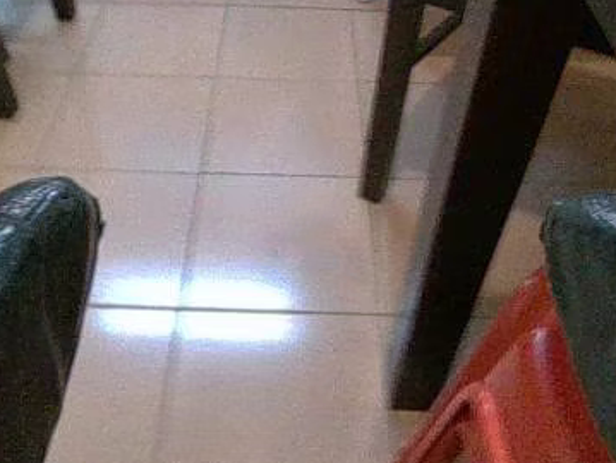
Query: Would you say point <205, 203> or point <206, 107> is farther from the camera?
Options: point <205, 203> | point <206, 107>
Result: point <206, 107>
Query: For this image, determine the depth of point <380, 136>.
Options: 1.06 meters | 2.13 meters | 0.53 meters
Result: 1.06 meters
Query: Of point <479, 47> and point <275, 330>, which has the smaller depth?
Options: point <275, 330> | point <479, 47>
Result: point <479, 47>
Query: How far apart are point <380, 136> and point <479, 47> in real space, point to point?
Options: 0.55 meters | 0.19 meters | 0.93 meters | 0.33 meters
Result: 0.55 meters
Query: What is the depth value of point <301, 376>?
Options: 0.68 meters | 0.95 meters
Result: 0.95 meters
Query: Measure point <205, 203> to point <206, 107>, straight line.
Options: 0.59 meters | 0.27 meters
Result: 0.27 meters
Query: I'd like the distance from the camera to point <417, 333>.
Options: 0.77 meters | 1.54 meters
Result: 0.77 meters
